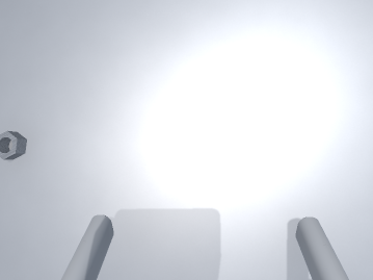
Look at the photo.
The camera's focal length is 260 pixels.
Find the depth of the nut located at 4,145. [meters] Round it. 0.18 m, roughly.
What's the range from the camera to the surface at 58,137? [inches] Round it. Close to 7 in.
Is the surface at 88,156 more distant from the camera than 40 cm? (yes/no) no
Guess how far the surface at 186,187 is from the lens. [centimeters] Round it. The depth is 16 cm.
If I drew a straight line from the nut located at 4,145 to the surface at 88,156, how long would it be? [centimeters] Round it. The distance is about 6 cm.
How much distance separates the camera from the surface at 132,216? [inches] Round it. I'd estimate 6 in.
